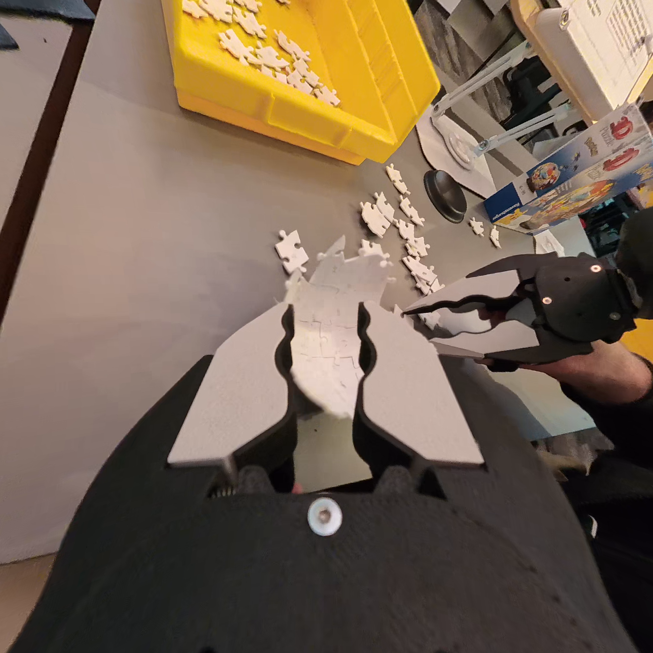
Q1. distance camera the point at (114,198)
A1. 17.1cm.

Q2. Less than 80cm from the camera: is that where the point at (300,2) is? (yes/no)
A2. Yes.

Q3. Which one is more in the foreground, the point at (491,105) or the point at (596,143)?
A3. The point at (596,143).

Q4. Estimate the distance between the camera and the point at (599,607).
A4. 4.2cm.

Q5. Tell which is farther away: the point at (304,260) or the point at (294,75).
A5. The point at (294,75).

